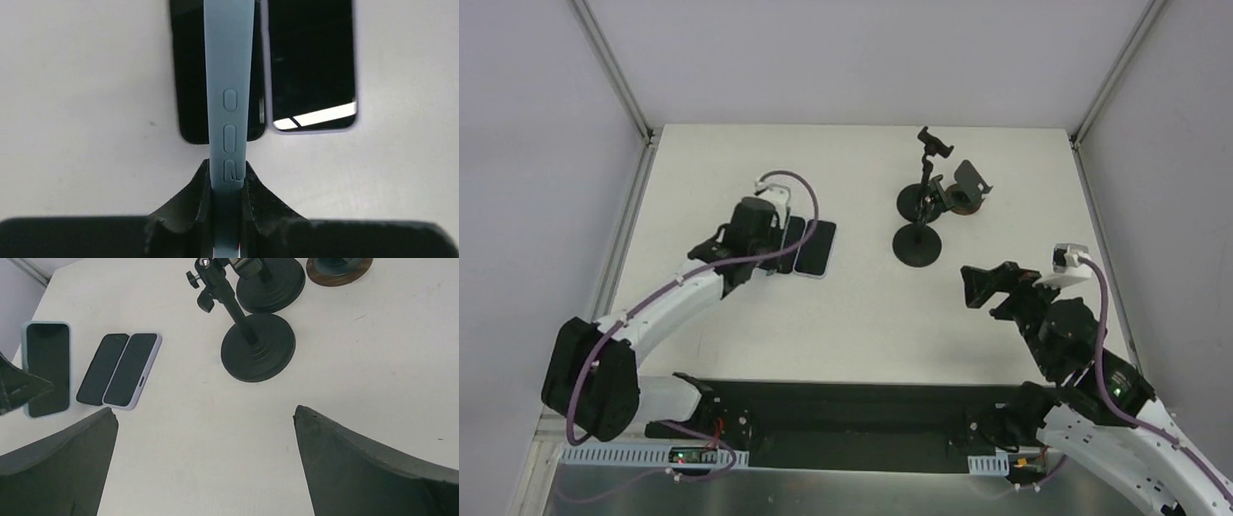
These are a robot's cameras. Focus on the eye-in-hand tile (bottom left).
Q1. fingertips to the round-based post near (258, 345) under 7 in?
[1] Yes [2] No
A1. 2

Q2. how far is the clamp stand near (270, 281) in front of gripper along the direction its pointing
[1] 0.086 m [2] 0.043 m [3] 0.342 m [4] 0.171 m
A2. 3

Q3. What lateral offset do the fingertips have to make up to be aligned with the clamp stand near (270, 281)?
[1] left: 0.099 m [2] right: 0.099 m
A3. 2

